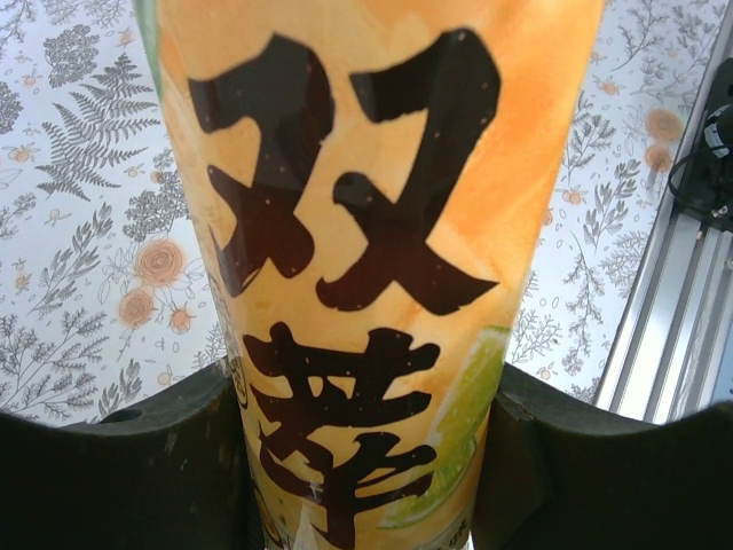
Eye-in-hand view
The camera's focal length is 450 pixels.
Q1. How far are the surface at (494, 331) and the label at (378, 229) from each other? Answer in mm. No need to be exact.
A1. 30

Q2. Under 130 millimetres from the camera, the label at (378, 229)? True or false?
A2. True.

Q3. What's the camera's distance to the surface at (656, 472)? Answer in mm. No need to be exact.
A3. 46

Q4. Can you tell me which is farther away, the surface at (367, 476) or the surface at (527, 340)?
A4. surface at (527, 340)

